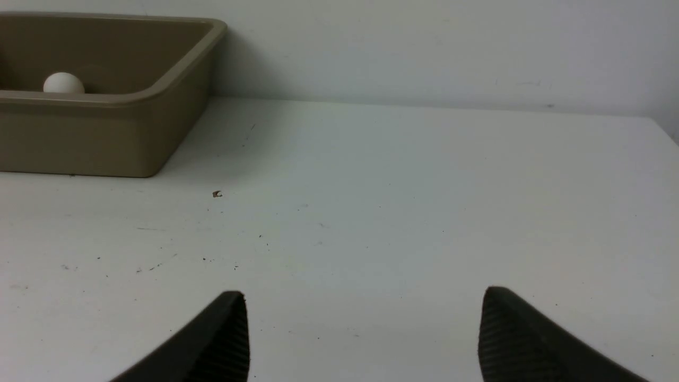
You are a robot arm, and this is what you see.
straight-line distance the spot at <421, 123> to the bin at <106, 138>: 0.319 meters.
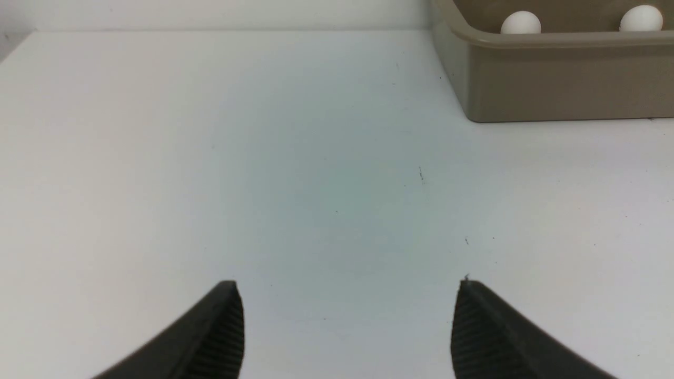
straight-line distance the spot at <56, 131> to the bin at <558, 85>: 0.417 meters.
